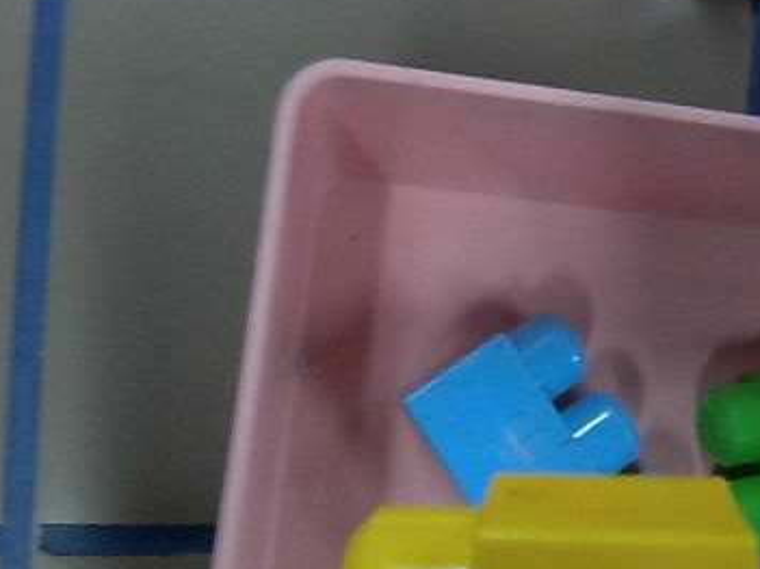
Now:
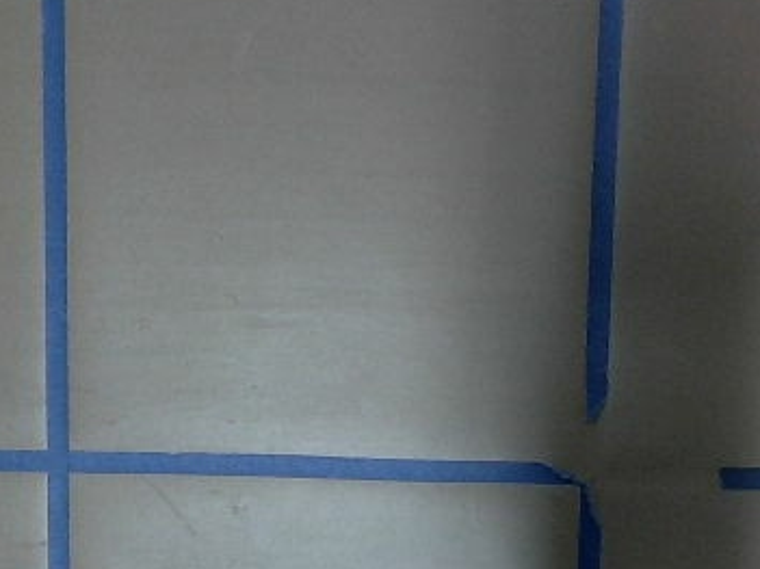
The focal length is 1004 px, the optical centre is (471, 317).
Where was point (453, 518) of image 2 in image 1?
out of view
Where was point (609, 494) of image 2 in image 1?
out of view
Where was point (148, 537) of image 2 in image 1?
out of view
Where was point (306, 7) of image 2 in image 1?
out of view
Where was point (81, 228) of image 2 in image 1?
out of view
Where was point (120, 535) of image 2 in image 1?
out of view
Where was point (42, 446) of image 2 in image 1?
out of view
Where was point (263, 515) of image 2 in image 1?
out of view
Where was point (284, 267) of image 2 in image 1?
out of view
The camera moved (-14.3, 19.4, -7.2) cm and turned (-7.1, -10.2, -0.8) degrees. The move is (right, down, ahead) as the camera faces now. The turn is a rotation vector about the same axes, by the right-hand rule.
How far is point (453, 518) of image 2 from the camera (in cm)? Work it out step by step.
Same point in image 1: out of view, so can't triangulate
Depth: about 45.2 cm
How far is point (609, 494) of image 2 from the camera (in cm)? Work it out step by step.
Same point in image 1: out of view, so can't triangulate
Depth: about 44.9 cm
